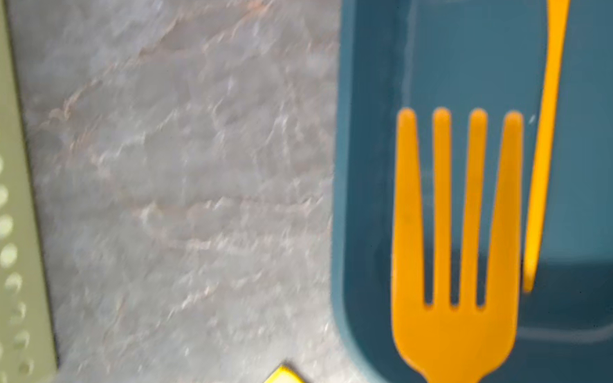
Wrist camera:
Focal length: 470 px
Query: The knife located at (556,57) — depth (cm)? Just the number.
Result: 20.6
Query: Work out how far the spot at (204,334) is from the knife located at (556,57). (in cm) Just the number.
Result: 24.1
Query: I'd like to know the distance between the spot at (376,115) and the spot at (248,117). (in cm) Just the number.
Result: 8.7
